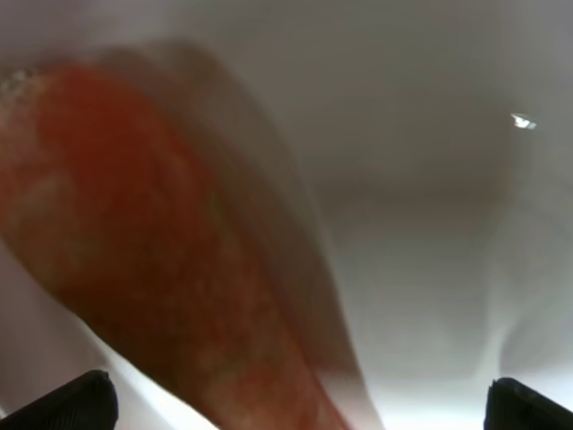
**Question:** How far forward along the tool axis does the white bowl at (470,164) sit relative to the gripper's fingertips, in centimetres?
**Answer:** 0.8 cm

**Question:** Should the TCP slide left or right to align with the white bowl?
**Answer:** Right

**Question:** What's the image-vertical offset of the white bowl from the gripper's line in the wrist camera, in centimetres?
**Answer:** Up 5.0 cm

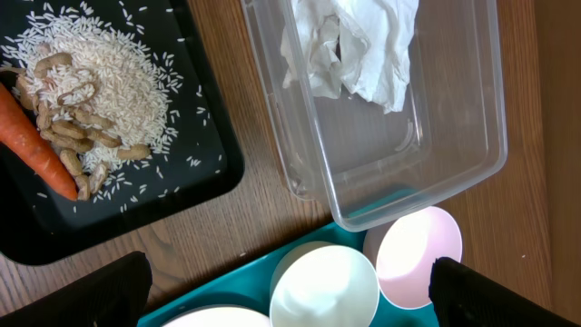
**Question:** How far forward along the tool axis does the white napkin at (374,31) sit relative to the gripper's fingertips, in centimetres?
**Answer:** 20.3 cm

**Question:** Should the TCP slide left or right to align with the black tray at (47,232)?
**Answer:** Left

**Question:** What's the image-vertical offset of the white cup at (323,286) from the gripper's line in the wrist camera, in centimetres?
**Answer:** Down 20.5 cm

